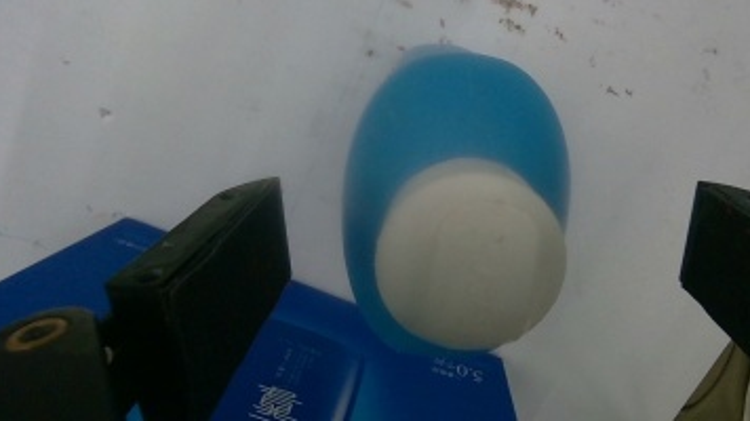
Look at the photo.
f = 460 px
> How wide does the hand have to open to take the white cap at (470, 247) in cm? Format: JSON
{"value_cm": 3.2}
> The white cap at (470, 247) — depth in cm? Format: JSON
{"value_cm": 7.3}
> Compute the norm of the vector from the white cap at (470, 247) to the bottle at (456, 198). I need it in cm. Format: JSON
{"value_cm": 0.8}
